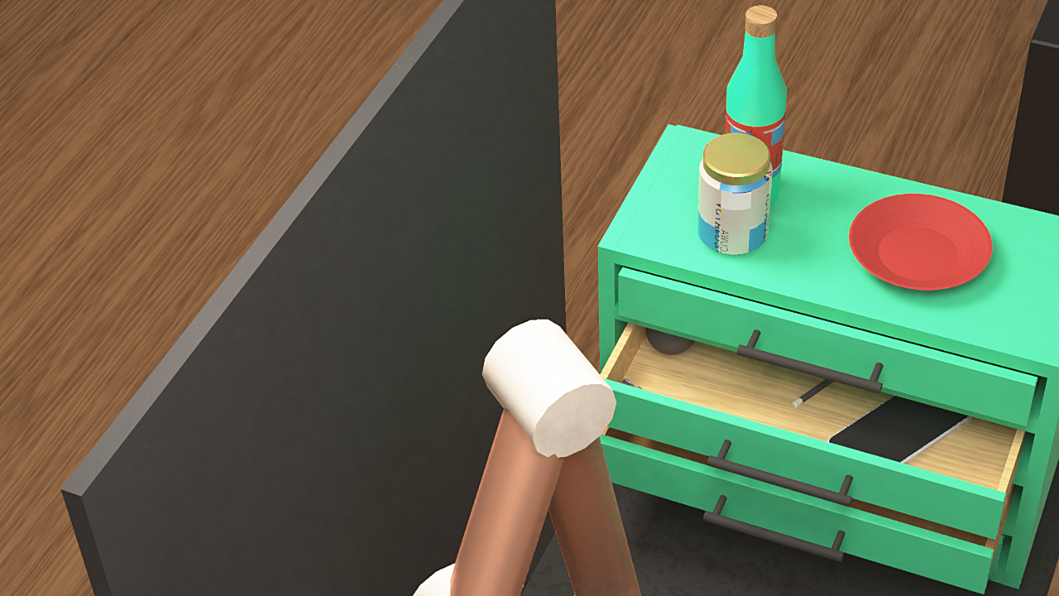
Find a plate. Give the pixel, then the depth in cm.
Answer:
(920,241), 199.2 cm

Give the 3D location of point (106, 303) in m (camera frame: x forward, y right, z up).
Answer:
(3.833, -0.831, -0.011)

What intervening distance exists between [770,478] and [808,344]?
0.140m

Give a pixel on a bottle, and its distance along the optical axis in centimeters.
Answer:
[759,91], 193.5 centimeters

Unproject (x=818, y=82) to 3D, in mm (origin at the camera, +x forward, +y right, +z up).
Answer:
(4244, 629, 469)

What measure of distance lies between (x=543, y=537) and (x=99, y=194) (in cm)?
160.9

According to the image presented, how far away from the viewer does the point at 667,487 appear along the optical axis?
6.786 ft

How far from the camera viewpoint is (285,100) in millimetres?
4266

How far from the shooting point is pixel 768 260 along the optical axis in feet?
6.517

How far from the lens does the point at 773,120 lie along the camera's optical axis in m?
1.958

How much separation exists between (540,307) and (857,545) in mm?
693

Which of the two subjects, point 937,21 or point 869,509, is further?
point 937,21

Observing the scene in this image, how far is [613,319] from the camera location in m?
2.075

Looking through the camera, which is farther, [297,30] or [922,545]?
[297,30]

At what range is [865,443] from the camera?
200.7cm

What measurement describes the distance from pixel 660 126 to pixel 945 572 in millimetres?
2277

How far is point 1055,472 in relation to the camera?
2.219 meters

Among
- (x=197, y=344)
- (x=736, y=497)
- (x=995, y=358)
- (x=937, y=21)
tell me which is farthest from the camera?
(x=937, y=21)

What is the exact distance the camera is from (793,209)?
80.28 inches
